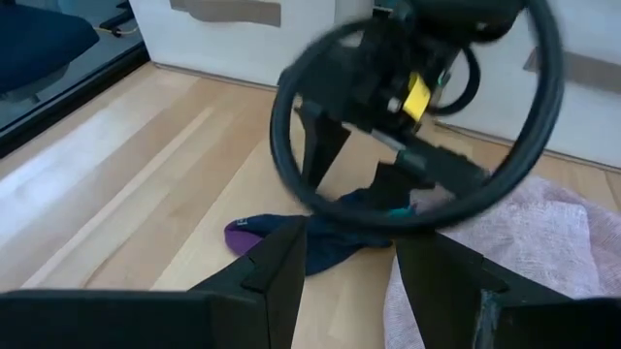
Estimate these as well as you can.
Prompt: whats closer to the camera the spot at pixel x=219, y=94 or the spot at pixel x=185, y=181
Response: the spot at pixel x=185, y=181

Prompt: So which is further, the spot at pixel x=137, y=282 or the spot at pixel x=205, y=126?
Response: the spot at pixel x=205, y=126

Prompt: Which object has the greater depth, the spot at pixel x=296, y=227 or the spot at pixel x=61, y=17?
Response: the spot at pixel x=61, y=17

